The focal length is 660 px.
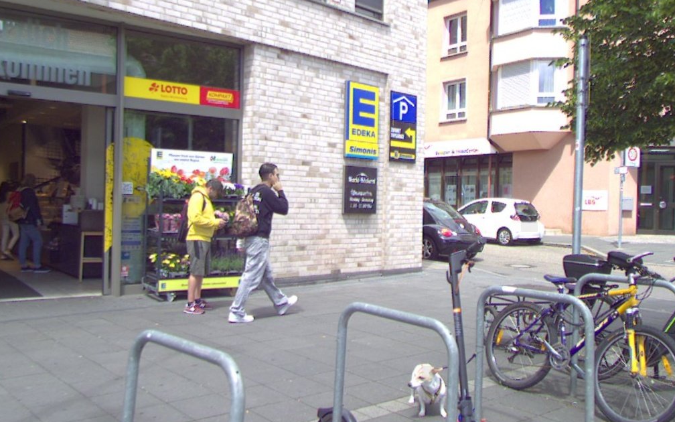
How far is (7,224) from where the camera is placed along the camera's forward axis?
1133 cm

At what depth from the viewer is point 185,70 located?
38.4 ft

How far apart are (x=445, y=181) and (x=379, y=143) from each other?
18.2m

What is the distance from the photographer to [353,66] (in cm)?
1157

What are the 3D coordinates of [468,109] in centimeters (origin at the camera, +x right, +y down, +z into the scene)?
(545, -408, 2798)

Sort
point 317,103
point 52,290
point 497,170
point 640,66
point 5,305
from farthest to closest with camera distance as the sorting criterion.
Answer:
point 497,170 > point 317,103 > point 52,290 > point 5,305 > point 640,66

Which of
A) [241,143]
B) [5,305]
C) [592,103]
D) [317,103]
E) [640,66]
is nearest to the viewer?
[640,66]

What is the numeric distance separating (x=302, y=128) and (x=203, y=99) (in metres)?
1.74

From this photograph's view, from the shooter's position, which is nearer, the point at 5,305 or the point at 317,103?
the point at 5,305

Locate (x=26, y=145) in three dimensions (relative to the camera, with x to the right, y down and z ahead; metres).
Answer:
(-7.50, -1.51, 15.68)

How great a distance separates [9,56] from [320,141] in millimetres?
4857

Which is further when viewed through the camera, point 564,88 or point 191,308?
point 191,308

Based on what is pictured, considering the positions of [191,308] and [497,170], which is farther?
[497,170]

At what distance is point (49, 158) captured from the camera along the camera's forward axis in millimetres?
15983

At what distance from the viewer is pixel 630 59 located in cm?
680

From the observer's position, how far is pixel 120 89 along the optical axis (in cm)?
891

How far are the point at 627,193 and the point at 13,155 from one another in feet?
62.6

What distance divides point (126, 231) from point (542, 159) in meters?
19.5

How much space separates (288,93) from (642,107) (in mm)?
5301

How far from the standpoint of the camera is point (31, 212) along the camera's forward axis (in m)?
11.5

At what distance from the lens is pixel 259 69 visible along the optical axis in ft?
32.9

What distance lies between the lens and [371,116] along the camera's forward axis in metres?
11.8

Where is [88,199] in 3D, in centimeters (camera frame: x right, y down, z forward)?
(-411, -17, 1077)
